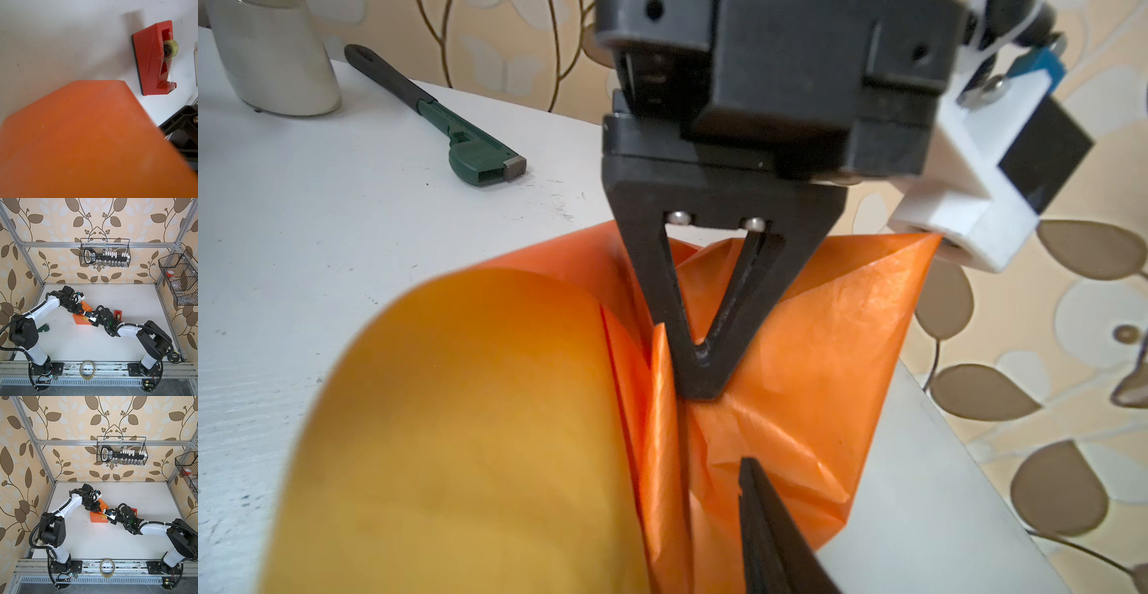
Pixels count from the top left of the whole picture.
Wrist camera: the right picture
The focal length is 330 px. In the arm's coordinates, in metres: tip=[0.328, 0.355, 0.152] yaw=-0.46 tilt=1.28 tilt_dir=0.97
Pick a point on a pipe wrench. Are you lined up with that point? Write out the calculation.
Pipe wrench: pixel (439, 120)
Spot straight below the gripper: (673, 483)
Error right in the image ≈ -0.212 m
Error up in the image ≈ 0.328 m
Image right, in the arm's axes = (cos(yaw), sin(yaw)) = (cos(-0.46), sin(-0.46)) = (0.896, -0.444)
Image up, in the arm's axes = (-sin(yaw), cos(yaw)) = (0.444, 0.896)
Move = error right * image right + error up * image up = -0.212 * (0.896, -0.444) + 0.328 * (0.444, 0.896) = (-0.044, 0.388) m
Goal = tip + move = (0.328, 0.355) + (-0.044, 0.388) = (0.284, 0.743) m
Distance to move = sqrt((-0.044)^2 + 0.388^2) = 0.390 m
Lined up (within 0.02 m)? 0.390 >= 0.02, so no
